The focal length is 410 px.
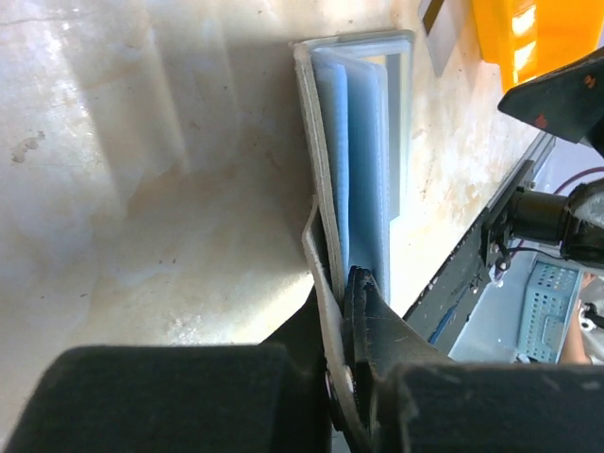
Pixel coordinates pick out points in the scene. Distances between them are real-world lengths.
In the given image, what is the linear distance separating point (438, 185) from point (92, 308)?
0.823 feet

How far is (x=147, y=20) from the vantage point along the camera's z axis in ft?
0.37

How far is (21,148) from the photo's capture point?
9.9 centimetres

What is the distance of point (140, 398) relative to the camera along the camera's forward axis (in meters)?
0.03

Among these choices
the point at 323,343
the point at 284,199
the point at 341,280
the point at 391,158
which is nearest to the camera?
the point at 323,343

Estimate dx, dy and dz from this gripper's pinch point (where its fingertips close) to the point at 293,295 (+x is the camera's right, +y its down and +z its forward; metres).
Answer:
(-0.021, 0.013, 0.044)

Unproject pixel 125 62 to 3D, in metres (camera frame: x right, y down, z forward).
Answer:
(-0.046, -0.043, 0.112)

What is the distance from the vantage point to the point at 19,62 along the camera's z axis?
0.313ft

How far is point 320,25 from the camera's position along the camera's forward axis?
16.4cm

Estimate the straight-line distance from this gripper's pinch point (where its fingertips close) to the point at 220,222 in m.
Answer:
0.05

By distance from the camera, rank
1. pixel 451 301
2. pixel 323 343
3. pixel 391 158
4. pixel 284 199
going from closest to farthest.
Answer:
pixel 323 343 → pixel 284 199 → pixel 391 158 → pixel 451 301

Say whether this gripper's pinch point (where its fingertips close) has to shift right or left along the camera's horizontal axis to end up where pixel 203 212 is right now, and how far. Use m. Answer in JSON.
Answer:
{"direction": "left", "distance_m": 0.050}

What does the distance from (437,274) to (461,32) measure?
0.20m

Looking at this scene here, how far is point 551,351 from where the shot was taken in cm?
80.4

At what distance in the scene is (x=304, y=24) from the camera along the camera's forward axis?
158 mm

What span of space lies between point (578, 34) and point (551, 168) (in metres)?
0.48

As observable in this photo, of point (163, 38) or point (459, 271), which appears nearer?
point (163, 38)

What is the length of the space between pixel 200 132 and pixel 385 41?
0.382ft

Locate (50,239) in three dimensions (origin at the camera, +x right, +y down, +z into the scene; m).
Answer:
(-0.062, 0.003, 0.108)

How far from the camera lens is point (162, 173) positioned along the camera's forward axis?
0.13 meters

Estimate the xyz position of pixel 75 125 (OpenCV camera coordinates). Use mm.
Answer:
(-55, -25, 106)

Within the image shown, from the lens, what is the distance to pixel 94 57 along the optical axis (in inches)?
4.17

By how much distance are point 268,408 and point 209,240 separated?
0.12 m

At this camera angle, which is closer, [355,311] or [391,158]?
[355,311]

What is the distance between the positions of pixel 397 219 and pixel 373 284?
14.8cm

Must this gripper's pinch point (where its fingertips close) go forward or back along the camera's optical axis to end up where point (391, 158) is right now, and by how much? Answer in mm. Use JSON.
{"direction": "forward", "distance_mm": 84}

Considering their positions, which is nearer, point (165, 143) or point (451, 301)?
point (165, 143)
